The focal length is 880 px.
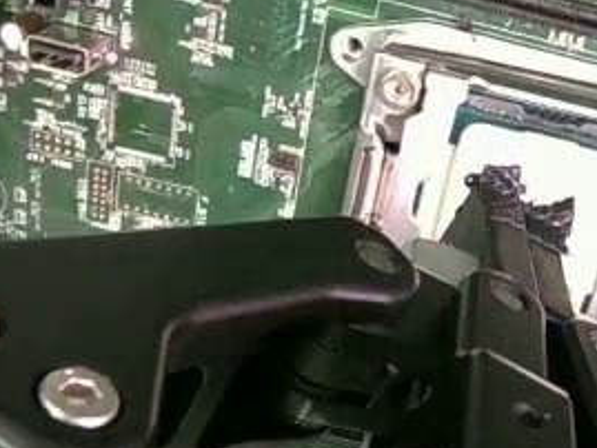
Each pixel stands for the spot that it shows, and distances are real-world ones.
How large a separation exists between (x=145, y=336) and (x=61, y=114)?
0.150 metres

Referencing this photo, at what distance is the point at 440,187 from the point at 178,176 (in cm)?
6.5

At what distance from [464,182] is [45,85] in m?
0.101

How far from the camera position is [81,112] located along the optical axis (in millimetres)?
222

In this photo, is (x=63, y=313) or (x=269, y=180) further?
(x=269, y=180)

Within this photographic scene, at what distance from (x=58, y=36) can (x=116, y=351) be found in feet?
0.448

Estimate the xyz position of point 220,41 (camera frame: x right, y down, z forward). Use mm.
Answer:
(-17, -41, 207)

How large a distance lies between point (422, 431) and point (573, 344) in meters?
0.030

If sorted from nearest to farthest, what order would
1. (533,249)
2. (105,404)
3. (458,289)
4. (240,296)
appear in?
(105,404) → (240,296) → (458,289) → (533,249)

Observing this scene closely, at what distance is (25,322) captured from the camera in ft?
0.263

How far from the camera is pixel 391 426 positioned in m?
0.107

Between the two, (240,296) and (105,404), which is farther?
(240,296)

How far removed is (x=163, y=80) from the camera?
21.4cm

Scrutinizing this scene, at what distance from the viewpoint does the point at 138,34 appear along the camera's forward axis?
211mm

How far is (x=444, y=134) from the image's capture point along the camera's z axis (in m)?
0.196

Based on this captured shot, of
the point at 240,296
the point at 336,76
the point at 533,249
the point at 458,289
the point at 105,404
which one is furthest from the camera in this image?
the point at 336,76

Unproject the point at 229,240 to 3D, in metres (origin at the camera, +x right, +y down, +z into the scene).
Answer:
(-0.008, 0.002, 0.104)

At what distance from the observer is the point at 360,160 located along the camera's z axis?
20.5cm

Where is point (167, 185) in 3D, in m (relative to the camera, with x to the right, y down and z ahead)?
(-0.031, -0.009, 0.224)

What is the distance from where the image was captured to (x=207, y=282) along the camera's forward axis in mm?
95

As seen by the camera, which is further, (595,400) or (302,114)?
(302,114)

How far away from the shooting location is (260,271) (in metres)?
0.100

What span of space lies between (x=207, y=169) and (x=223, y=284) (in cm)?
12.7
